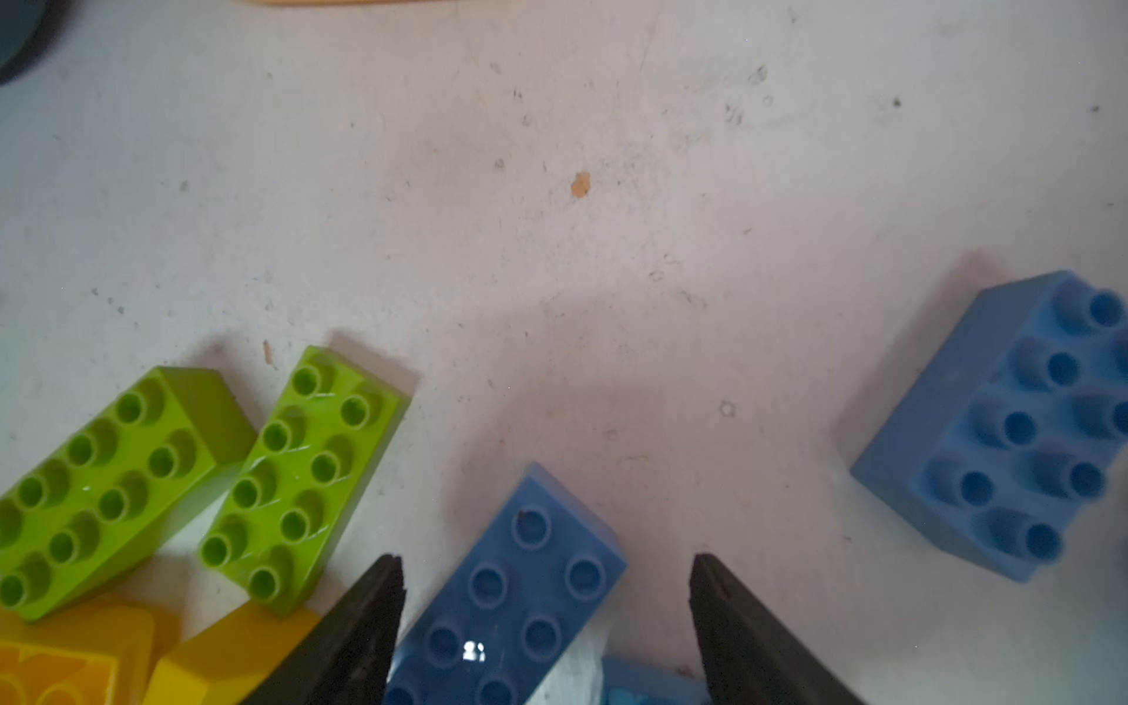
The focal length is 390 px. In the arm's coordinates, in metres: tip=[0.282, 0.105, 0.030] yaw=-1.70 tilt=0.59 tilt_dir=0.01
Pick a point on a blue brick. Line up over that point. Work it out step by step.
Blue brick: at (526, 585)
Where the gripper would land: (536, 575)
Error right in the picture ≈ -0.003 m
Error up in the picture ≈ -0.002 m
Picture right, in the arm's axes = (cos(yaw), sin(yaw)) = (cos(-1.70), sin(-1.70)) = (-0.129, -0.992)
Picture up, in the arm's axes = (-sin(yaw), cos(yaw)) = (0.992, -0.129)
Move = error right × picture right + error up × picture up = -0.003 × (-0.129, -0.992) + (-0.002) × (0.992, -0.129) = (-0.002, 0.003) m
New position = tip + move = (0.282, 0.105) + (-0.002, 0.003) = (0.280, 0.108) m
Length of the move = √((-0.002)² + 0.003²) = 0.004 m
Lined up already (within 0.02 m)? 0.004 < 0.02, so yes
